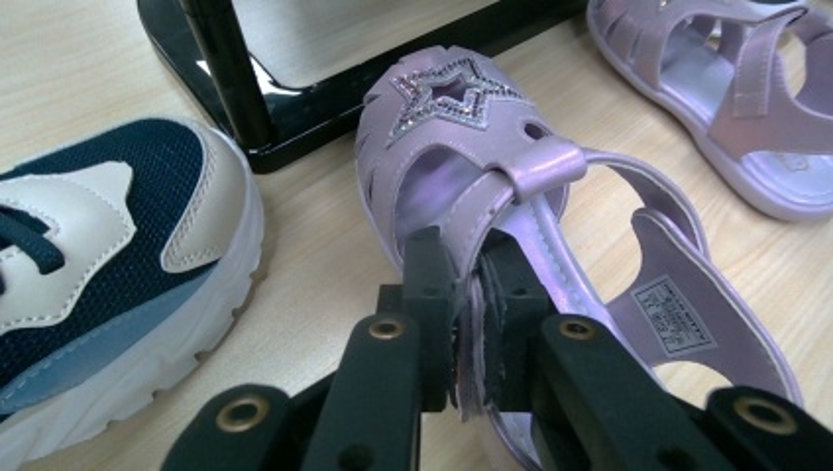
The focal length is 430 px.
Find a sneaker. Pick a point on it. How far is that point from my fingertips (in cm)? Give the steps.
Where the fingertips would meet: at (453, 263), depth: about 11.4 cm
Sneaker: at (130, 210), depth: about 13.7 cm
Ahead = object depth - fingertip depth = 13.7 - 11.4 = 2.3 cm
Right of the fingertips: about -10.2 cm
Down from the fingertips: about -1.5 cm
Distance = sqrt(ahead^2 + right^2 + down^2) = sqrt(2.3^2 + (-10.2)^2 + (-1.5)^2) = 10.6 cm
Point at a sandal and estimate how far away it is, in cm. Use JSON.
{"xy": [759, 128], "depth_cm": 19.5}
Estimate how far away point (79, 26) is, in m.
0.245
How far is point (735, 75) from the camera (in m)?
0.194
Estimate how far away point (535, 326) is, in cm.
7.9
